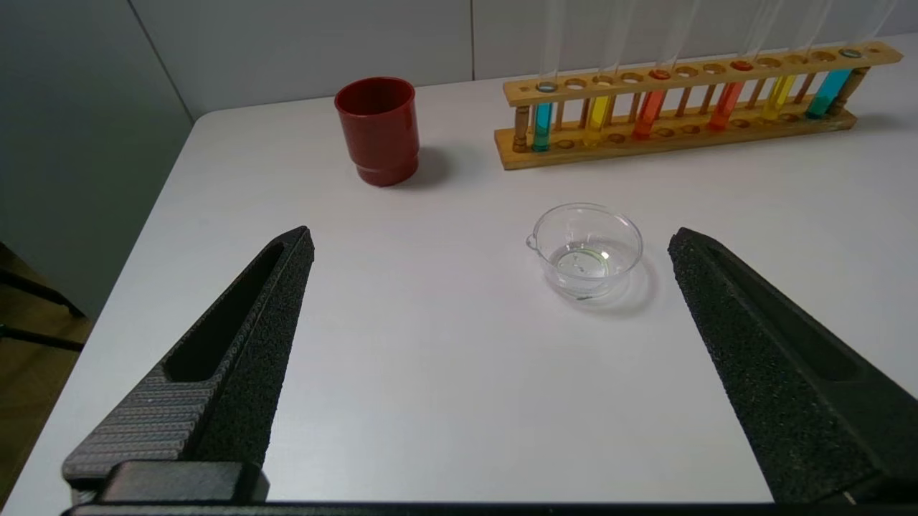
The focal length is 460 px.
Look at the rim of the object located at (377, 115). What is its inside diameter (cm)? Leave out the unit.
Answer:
8
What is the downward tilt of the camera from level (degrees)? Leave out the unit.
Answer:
48
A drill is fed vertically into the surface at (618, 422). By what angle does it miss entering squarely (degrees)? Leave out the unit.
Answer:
0
